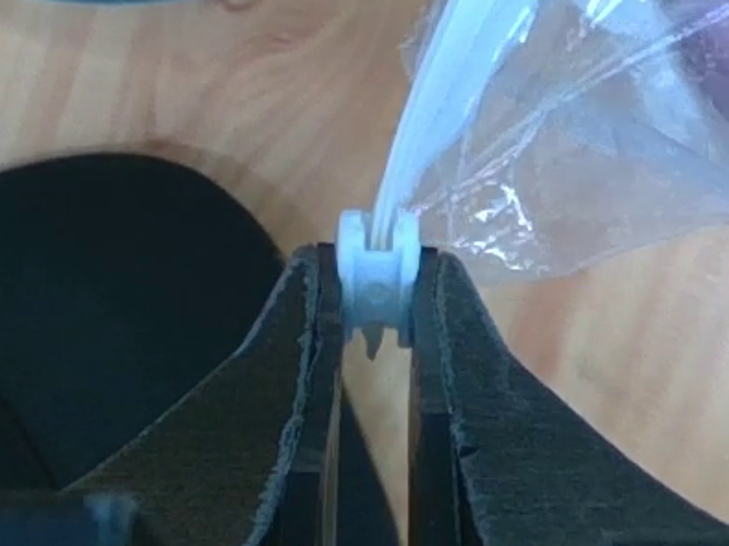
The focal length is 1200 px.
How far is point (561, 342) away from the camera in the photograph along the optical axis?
313 millimetres

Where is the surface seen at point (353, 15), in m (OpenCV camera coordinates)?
(-0.003, -0.065, 0.298)

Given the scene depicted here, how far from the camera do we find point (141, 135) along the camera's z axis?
31.4cm

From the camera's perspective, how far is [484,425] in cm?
9.2

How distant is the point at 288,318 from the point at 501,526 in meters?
0.050

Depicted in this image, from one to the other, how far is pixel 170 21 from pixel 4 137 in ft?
0.182

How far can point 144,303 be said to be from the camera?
0.300 m

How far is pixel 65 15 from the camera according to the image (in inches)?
12.12

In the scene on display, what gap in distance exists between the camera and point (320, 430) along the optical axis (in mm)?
93

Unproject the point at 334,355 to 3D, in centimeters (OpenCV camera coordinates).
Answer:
(-0.3, 0.7, 10.9)

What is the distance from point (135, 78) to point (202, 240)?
4.8cm

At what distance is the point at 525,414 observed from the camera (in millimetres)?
95

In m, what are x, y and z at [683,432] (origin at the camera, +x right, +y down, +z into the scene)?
(0.083, 0.041, 0.315)

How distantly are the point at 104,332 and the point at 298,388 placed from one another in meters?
0.210

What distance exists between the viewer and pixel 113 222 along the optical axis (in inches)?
11.99

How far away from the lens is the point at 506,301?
0.312 meters
